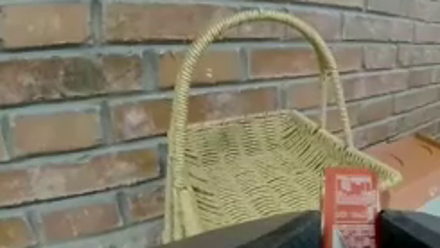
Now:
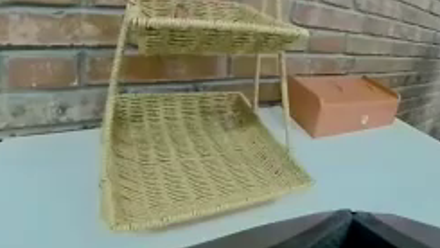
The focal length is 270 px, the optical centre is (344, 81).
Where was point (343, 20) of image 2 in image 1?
[389, 82]
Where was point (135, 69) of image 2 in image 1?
hidden
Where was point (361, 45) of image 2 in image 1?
[408, 101]
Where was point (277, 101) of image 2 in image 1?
hidden
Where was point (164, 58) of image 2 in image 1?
hidden
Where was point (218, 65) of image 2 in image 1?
hidden
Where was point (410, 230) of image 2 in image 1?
on the gripper
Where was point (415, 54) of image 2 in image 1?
out of view
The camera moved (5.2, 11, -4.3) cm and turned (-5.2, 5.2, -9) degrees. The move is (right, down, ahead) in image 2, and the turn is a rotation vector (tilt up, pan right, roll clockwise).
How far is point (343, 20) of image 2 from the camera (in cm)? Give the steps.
Same point in image 1: (389, 82)
Lens distortion: small
With the camera's turn undone = (389, 82) rotated by (5.2, -5.2, 9) degrees = (366, 63)
Parallax in y = 63 - 20 = 43 px
Pixels from centre = 63 - 81 = -18 px
Depth = (focal length × move down - pixels from centre × move ahead) / parallax = (270 × 11 - (-18) × (-4.3)) / 43 = (2970 - 77.4) / 43 = 2892.6 / 43 = 67.3 cm
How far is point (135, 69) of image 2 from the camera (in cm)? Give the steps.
Same point in image 1: hidden, so can't triangulate
Depth ≈ 36.2 cm
